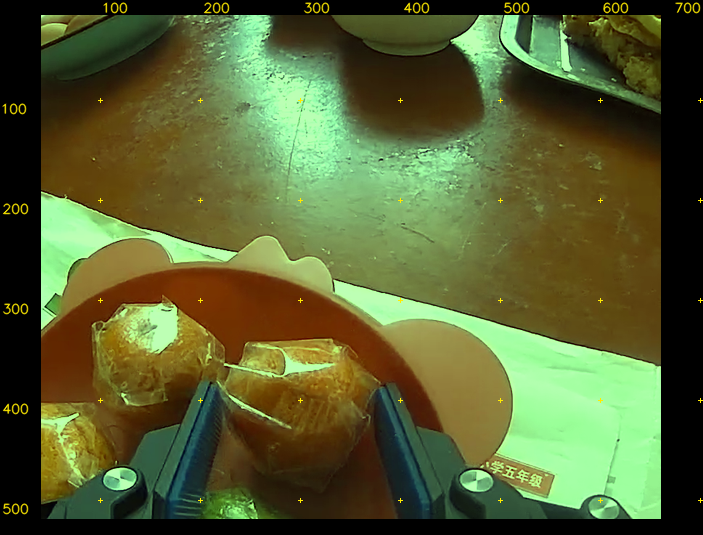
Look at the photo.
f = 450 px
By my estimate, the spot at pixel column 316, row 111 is 23.7 cm from the camera.
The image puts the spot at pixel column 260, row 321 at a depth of 14.3 cm.
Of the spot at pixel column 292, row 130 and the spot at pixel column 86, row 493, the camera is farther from the spot at pixel column 292, row 130.
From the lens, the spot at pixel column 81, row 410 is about 11.0 cm away.
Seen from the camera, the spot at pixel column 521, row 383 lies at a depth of 14.0 cm.
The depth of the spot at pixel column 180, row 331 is 12.2 cm.
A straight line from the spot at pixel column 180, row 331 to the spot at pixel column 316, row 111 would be 15.9 cm long.
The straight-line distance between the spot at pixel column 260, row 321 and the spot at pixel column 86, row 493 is 8.5 cm.
